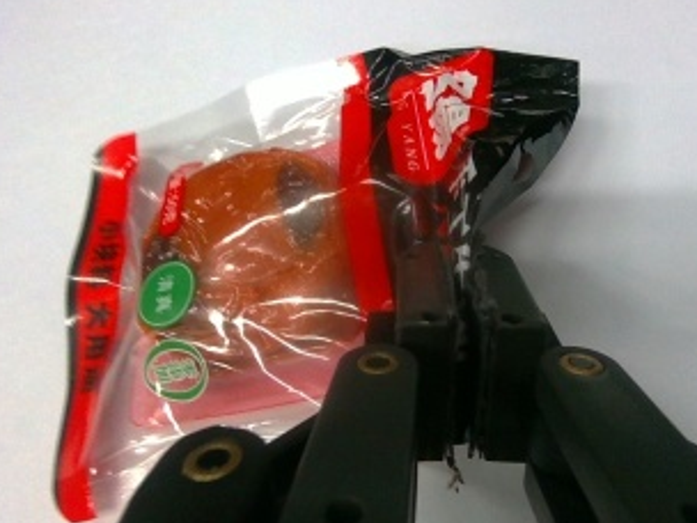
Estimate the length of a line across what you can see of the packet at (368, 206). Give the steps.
Actual size ~ 14.7 cm
Edges: (70, 345), (576, 111)
Apparent size = sqrt((576 - 70)**2 + (345 - 111)**2) = 557 px
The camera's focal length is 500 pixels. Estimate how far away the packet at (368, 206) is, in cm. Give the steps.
Distance = focal length * actual size / apparent size = 500 * 14.7 / 557 = 13.2 cm
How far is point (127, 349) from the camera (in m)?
0.13
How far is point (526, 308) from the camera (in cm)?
8.1
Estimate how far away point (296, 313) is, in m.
0.12
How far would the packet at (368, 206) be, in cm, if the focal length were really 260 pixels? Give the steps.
Distance = focal length * actual size / apparent size = 260 * 14.7 / 557 = 6.9 cm
